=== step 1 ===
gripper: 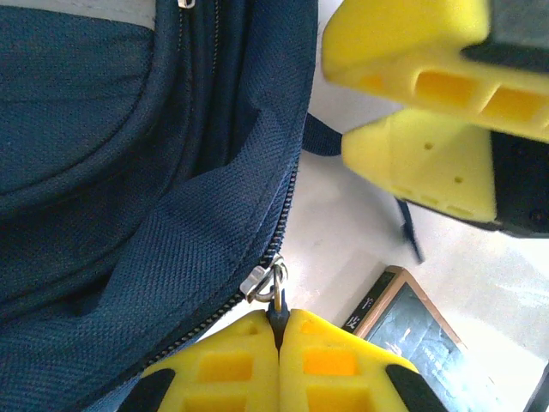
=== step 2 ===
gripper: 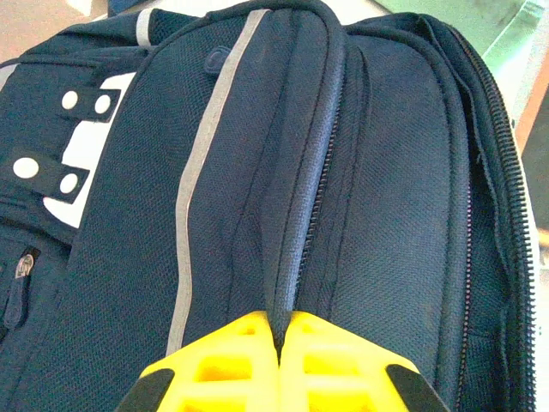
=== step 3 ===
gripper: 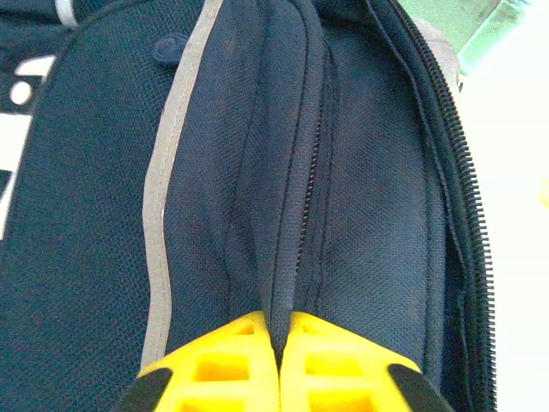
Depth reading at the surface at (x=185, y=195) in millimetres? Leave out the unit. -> 114
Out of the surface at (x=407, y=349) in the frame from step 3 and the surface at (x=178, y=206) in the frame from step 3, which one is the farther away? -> surface at (x=178, y=206) in the frame from step 3
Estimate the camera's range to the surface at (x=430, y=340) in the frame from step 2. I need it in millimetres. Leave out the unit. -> 93
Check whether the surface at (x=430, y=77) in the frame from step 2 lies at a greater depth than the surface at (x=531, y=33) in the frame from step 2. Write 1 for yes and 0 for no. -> 0
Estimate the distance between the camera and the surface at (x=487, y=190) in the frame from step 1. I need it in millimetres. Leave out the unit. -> 130
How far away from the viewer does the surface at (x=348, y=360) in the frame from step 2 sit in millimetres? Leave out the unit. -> 69
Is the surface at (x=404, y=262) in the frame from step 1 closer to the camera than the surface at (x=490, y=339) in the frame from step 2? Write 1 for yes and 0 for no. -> 0
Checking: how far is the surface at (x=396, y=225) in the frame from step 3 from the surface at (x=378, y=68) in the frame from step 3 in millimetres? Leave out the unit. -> 53
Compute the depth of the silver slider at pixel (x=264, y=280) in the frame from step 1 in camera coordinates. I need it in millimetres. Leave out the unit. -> 96
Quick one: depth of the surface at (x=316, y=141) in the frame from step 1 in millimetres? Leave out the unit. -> 190
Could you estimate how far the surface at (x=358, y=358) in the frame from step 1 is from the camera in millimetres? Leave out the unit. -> 67
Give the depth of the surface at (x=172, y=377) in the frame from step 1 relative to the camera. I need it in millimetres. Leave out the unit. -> 61
